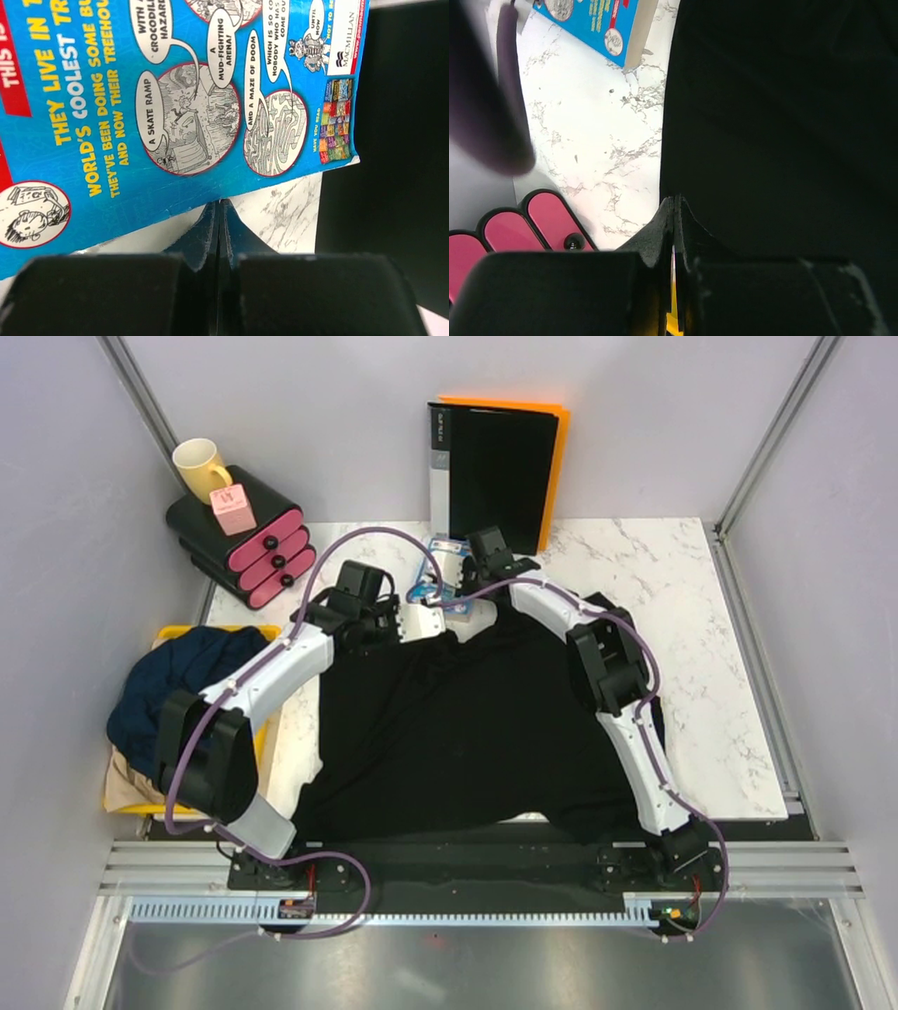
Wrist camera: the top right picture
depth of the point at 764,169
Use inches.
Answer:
Depth: 9.5 in.
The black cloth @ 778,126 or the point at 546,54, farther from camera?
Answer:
My answer is the point at 546,54.
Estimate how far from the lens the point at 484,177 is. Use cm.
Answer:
Around 45.6 cm.
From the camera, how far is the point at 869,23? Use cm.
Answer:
Looks like 16.9 cm.
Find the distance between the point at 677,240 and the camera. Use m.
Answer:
Close to 0.090 m.
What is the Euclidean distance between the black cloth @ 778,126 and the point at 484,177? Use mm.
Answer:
Best guess: 471 mm.
